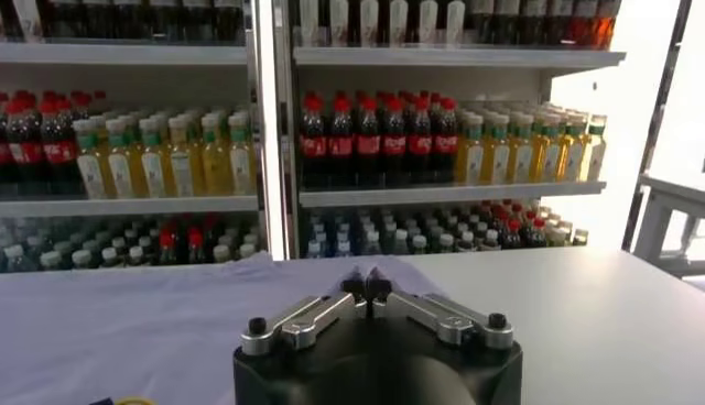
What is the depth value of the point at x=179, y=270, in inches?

About 16.6 in

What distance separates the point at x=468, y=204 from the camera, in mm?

About 1266 mm

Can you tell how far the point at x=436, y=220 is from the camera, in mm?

About 1182 mm

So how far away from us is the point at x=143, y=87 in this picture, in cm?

About 115.3 cm

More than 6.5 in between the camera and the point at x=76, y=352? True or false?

True

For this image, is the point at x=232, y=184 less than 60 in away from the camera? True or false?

True

